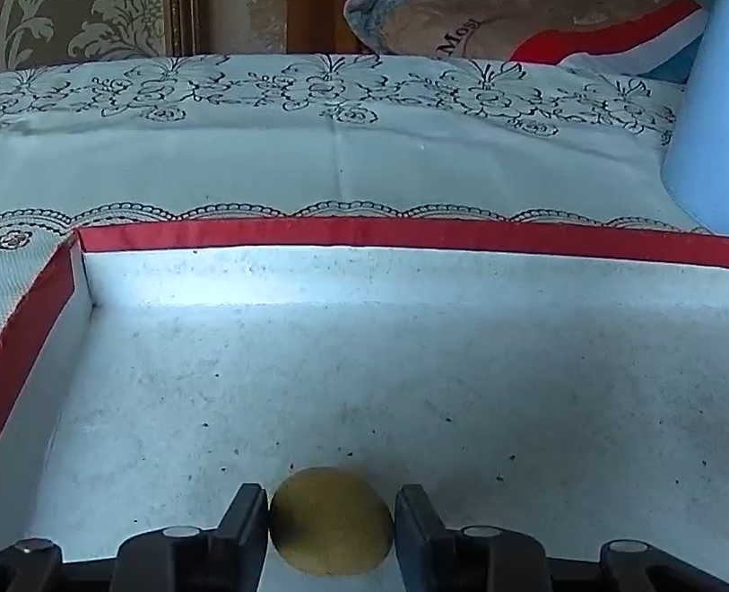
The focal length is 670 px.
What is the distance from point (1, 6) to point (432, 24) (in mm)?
616

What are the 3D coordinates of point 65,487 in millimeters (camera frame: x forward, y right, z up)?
(176, -87, -55)

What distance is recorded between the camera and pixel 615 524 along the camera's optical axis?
0.18 metres

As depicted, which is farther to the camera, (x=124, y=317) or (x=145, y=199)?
(x=145, y=199)

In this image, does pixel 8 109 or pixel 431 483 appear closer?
pixel 431 483

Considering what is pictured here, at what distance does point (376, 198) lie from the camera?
328mm

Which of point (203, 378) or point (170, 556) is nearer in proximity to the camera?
point (170, 556)

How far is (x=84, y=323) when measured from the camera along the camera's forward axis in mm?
231

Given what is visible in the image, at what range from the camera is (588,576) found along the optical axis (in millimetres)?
95

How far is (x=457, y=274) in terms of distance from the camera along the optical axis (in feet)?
0.83

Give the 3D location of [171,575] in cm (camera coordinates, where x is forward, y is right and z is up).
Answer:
(8.5, -2.7, -3.9)

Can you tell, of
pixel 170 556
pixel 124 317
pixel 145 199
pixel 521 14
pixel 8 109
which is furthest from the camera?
pixel 521 14

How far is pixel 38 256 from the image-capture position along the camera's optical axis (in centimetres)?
27.4

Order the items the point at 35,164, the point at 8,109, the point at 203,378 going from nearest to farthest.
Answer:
1. the point at 203,378
2. the point at 35,164
3. the point at 8,109

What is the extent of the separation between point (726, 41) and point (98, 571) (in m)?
0.37

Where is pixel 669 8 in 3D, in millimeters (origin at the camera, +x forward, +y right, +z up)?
(1468, 775, 735)

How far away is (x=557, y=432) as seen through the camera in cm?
20.8

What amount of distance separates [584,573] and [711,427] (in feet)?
0.48

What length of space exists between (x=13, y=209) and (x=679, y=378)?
1.027ft

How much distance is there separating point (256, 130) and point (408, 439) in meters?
0.24

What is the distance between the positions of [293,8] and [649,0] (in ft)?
3.05

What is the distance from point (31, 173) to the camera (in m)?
0.34

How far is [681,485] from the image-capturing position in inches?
7.60
